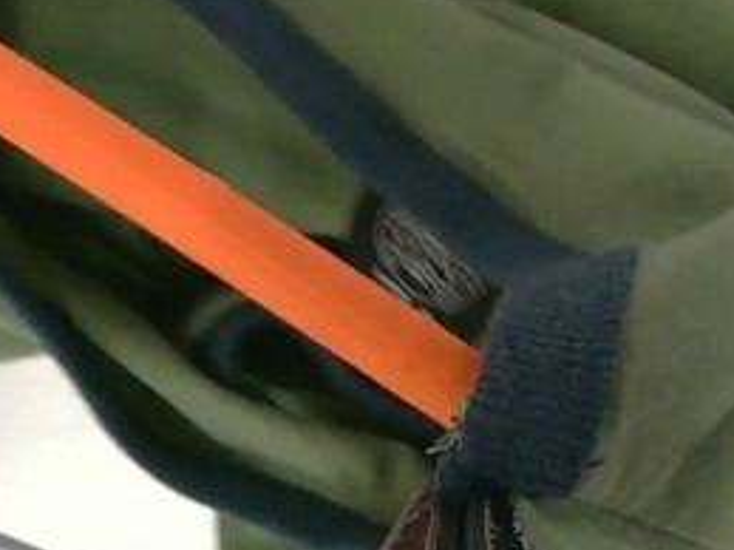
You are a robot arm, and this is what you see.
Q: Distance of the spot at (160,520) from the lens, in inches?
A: approx. 13.5 inches
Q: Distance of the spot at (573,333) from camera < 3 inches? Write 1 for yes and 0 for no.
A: 0
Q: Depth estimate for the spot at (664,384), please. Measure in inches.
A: approx. 5.6 inches
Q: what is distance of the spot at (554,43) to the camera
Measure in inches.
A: approx. 9.3 inches
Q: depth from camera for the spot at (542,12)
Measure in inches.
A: approx. 10.1 inches
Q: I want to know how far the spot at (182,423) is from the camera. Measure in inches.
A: approx. 11.0 inches
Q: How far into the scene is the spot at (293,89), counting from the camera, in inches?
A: approx. 7.6 inches
